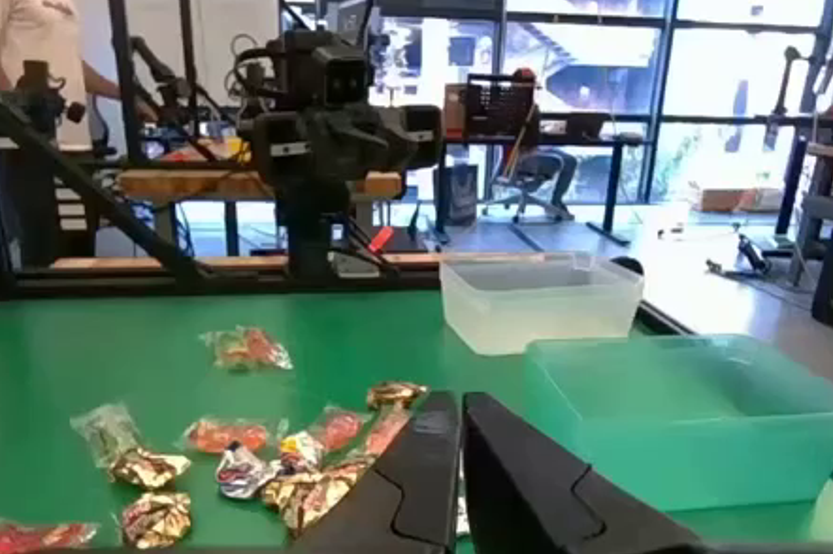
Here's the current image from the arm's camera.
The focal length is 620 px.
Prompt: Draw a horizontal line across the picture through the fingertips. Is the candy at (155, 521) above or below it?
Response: Below

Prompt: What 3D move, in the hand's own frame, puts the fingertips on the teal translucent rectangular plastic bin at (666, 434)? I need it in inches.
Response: right 5.1 / down 4.8 / forward 8.0

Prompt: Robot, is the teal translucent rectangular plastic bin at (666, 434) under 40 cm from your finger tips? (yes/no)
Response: Yes

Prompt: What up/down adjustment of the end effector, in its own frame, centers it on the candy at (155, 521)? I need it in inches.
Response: down 6.3

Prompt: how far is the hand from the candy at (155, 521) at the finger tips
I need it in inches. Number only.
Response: 11.1

